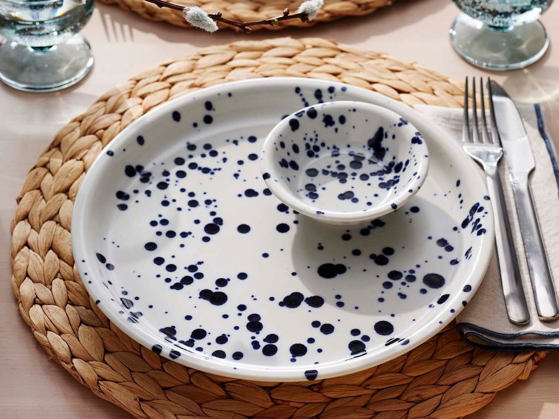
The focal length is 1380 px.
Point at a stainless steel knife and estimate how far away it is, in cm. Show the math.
Position in the image: (523, 201)
Opposite edges: (495, 82), (551, 319)
Size in the image = √((551 - 495)² + (319 - 82)²) = 244 px
True size ≈ 16.0 cm
Distance = focal length · true size / size in the image = 1380 · 16.0 / 244 = 90.5 cm
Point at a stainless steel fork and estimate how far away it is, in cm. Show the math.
Position in the image: (489, 162)
Opposite edges: (473, 79), (521, 324)
Size in the image = √((521 - 473)² + (324 - 79)²) = 250 px
True size ≈ 16.0 cm
Distance = focal length · true size / size in the image = 1380 · 16.0 / 250 = 88.3 cm
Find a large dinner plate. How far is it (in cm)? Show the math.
Position in the image: (261, 252)
Opposite edges: (75, 215), (481, 276)
Size in the image = √((481 - 75)² + (276 - 215)²) = 411 px
True size ≈ 25.9 cm
Distance = focal length · true size / size in the image = 1380 · 25.9 / 411 = 87.0 cm
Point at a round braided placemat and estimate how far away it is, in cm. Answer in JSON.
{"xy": [203, 395], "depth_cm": 81.2}
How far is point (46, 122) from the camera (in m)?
0.97
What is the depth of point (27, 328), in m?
0.85
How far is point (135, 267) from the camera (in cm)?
86.1
